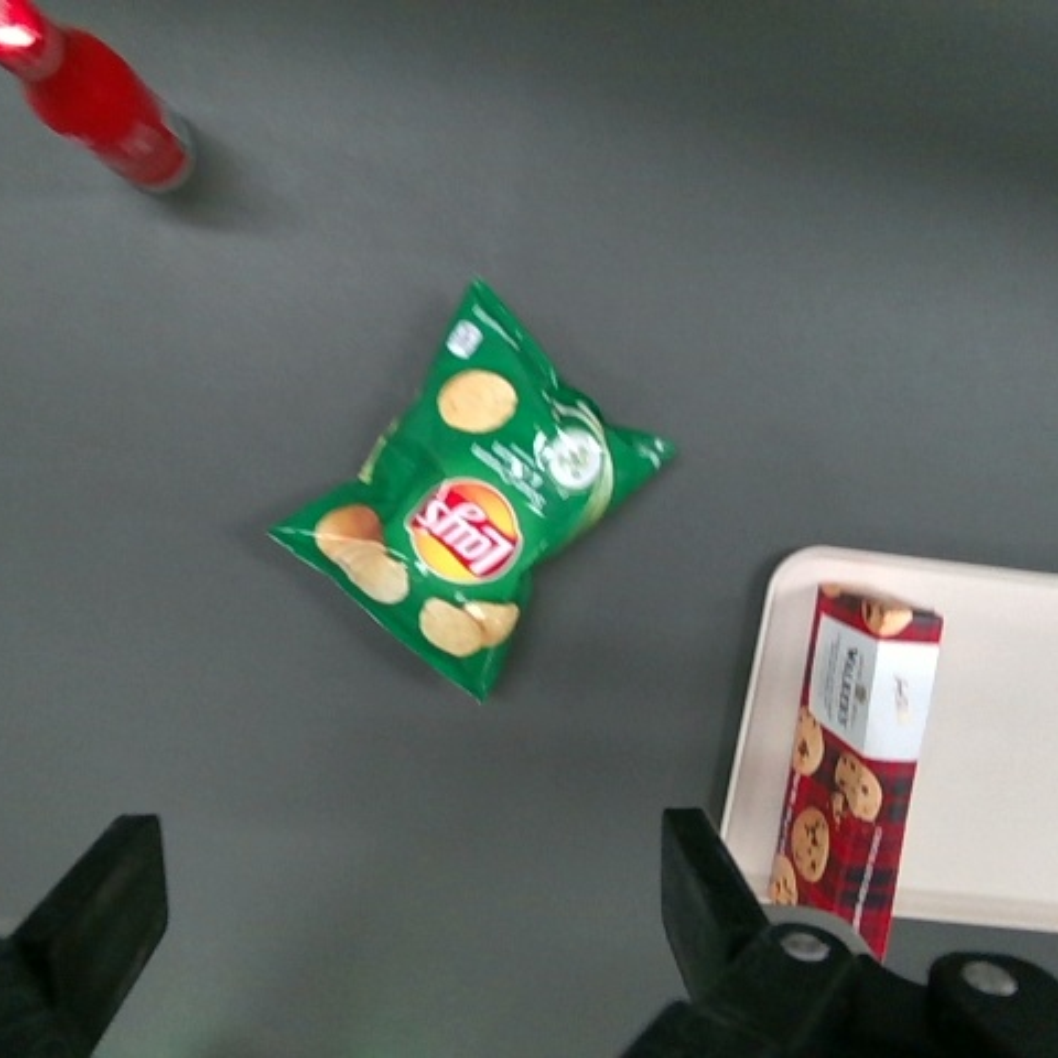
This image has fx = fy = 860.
[request] A hand reaching in from which edge of the photo is less likely to knock the pale tray at pixel (1039, 816), right or left?
[reply] Left
[request] If this photo were cropped to just its right half, would most of the red bottle at pixel (89, 98) survive the crop?
[reply] No
